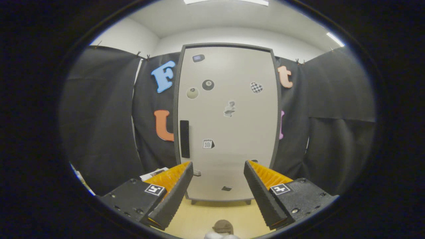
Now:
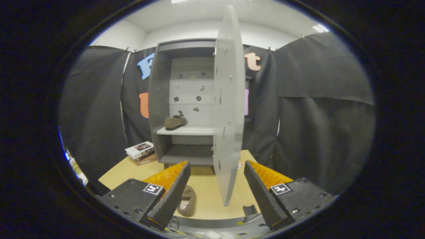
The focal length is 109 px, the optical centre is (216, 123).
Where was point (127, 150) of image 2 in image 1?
[141, 177]
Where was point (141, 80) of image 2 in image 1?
[157, 94]
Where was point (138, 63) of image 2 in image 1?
[153, 72]
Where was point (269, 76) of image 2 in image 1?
[300, 93]
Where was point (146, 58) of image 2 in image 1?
[161, 67]
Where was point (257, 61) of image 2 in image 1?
[288, 76]
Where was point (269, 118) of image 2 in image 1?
[299, 140]
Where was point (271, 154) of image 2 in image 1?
[296, 176]
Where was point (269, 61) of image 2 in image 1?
[299, 76]
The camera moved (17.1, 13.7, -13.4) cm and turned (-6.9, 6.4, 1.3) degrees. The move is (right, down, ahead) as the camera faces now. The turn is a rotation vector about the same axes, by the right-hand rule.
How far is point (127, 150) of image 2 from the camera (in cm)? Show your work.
Match in image 1: (141, 177)
Lens distortion: too large to triangulate
Estimated depth ≈ 63.9 cm
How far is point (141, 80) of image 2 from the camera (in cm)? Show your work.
Match in image 1: (157, 94)
Lens distortion: too large to triangulate
Estimated depth ≈ 92.2 cm
